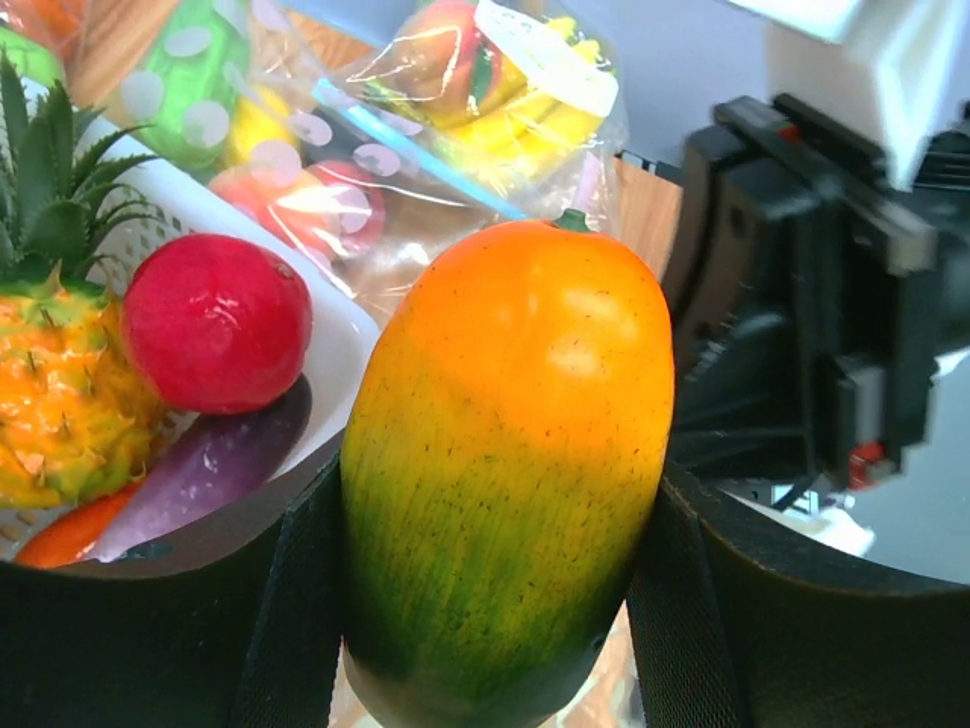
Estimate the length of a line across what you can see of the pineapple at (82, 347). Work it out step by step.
True size ≈ 18.2 cm
Edges: (82, 109), (82, 501)
Apparent size = 501 - 109 = 392 px
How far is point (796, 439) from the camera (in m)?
0.174
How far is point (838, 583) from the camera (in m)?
0.062
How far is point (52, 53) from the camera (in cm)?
36.8
